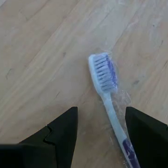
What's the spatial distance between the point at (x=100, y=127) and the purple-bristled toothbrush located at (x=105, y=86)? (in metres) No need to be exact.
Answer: 0.03 metres.
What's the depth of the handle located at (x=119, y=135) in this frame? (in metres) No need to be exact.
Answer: 0.11 metres.
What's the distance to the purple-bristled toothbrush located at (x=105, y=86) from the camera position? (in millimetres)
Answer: 112 millimetres.
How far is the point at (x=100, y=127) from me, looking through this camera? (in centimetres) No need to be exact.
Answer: 11 centimetres.
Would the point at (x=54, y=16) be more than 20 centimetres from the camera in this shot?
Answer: No.
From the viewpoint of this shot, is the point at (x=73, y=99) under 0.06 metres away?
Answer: No.
